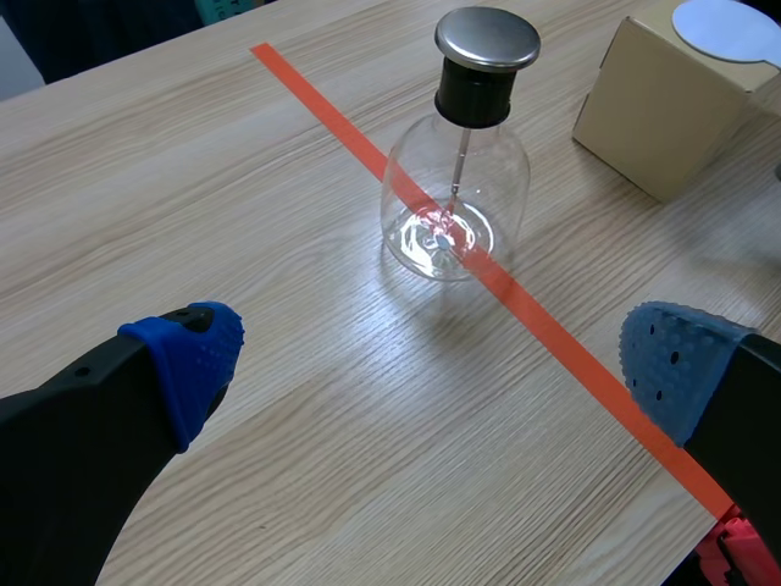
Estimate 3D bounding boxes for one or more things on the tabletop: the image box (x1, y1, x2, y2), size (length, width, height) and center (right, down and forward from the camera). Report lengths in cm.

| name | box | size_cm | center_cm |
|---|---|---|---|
| clear glass bottle | [381, 7, 541, 281] | [8.5, 5.6, 15.4] | [3.9, -6.9, 28.0] |

